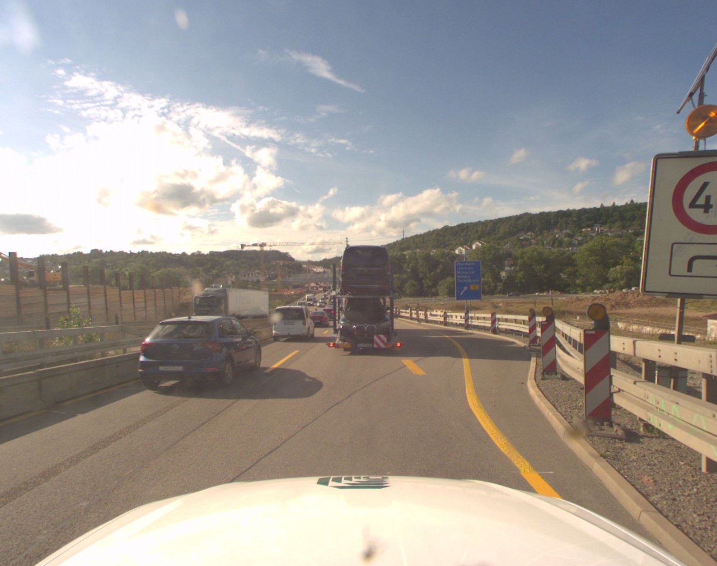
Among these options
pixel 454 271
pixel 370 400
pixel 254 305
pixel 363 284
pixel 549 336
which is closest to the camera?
pixel 370 400

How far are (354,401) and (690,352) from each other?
17.0 meters

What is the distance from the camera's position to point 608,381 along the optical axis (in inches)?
203

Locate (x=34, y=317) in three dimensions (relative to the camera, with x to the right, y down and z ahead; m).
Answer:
(-25.00, 2.69, 32.85)

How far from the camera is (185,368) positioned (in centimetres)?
787

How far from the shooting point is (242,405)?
6.75 meters

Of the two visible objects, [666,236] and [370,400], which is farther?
[370,400]

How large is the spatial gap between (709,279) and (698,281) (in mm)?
95

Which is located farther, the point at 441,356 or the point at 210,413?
the point at 441,356

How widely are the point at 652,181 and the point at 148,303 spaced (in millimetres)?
56854

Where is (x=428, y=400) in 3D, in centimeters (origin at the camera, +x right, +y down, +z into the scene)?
(116, 194, 723)

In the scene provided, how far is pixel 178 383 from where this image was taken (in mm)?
8302

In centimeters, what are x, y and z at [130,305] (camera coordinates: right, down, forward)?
(-2598, 261, 4901)

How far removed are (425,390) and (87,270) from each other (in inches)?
1664

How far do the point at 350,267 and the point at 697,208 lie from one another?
437 inches

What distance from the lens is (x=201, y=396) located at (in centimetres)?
767

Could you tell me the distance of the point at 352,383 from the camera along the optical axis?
29.0ft

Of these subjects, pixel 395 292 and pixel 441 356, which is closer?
pixel 441 356

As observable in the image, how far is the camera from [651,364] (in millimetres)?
16369

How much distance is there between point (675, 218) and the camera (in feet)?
17.0

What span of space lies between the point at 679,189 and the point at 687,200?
15cm

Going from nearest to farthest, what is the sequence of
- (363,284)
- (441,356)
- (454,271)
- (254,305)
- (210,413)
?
1. (210,413)
2. (441,356)
3. (363,284)
4. (454,271)
5. (254,305)

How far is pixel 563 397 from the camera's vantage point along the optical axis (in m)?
7.00
